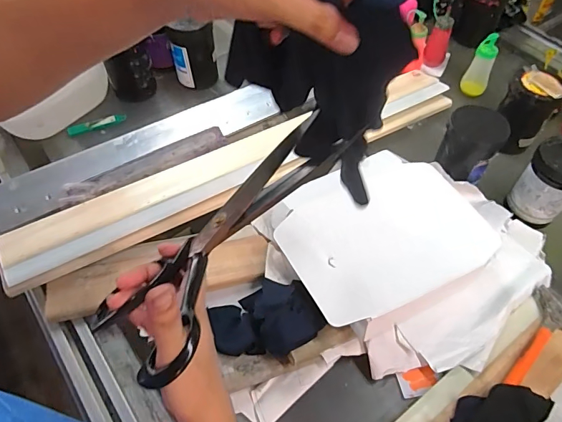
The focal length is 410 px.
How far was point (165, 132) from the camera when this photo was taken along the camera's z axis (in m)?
0.87

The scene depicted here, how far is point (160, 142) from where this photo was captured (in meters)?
0.87

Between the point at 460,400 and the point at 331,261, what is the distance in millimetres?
271

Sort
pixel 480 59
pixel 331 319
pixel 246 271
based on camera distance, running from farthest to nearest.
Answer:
pixel 480 59 → pixel 246 271 → pixel 331 319

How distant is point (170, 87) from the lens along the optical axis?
40.45 inches

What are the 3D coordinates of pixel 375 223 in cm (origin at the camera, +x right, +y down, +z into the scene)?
(15.9, 2.1, 67.4)

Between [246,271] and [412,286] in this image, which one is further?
[246,271]

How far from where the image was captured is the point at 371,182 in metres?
0.73

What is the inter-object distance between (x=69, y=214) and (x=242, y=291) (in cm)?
32.5

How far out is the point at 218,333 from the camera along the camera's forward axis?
2.041 feet

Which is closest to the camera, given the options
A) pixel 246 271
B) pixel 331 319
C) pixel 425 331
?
pixel 331 319

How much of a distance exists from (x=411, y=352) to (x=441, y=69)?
0.79 metres

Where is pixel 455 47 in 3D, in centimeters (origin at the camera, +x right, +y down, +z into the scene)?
(49.4, -45.9, 113.8)

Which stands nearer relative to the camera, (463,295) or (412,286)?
(412,286)

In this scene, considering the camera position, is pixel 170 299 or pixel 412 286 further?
pixel 412 286

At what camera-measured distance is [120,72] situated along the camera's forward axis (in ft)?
3.21

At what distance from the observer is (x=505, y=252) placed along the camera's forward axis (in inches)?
27.65

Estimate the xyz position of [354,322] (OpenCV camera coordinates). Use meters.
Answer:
(0.102, 0.155, 0.559)

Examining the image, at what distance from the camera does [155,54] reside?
96.2cm

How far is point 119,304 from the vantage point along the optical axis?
36.9 centimetres

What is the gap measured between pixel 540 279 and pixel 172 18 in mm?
691

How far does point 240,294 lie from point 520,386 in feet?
1.48

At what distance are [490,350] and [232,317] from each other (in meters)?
0.41
